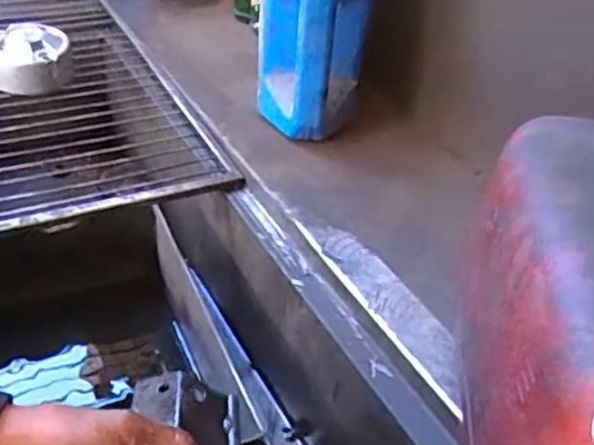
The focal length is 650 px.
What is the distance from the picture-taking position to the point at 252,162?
0.748 m

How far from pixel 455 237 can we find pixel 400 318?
0.320 ft

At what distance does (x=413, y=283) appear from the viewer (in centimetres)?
59.8

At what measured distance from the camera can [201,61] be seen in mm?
908

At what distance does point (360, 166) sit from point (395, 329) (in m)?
0.241

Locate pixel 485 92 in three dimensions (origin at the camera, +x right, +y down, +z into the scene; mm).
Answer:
(200, -139, 714)

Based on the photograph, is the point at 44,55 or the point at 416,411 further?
the point at 44,55

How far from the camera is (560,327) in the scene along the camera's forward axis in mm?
315

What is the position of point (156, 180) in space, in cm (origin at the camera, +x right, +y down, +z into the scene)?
(-16.2, -4.8, 73.4)

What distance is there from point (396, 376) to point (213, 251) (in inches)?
14.04

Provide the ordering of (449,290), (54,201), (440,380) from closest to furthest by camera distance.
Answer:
1. (440,380)
2. (449,290)
3. (54,201)

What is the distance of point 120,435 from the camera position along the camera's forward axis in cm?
37.2

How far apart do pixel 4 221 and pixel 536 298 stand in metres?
0.495

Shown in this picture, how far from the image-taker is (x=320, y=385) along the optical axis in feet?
2.034

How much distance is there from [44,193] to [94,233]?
15.0 cm

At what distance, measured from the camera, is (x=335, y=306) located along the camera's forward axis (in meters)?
0.606

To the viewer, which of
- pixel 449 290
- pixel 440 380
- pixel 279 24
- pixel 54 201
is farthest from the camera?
pixel 279 24

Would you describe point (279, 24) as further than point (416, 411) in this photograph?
Yes

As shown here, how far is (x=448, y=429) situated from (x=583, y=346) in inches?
8.99

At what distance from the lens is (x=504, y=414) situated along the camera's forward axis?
367 millimetres

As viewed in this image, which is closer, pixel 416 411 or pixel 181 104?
pixel 416 411

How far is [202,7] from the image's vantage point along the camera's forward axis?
3.489 ft

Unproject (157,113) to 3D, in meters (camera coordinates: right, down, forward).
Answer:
(-0.187, -0.145, 0.857)
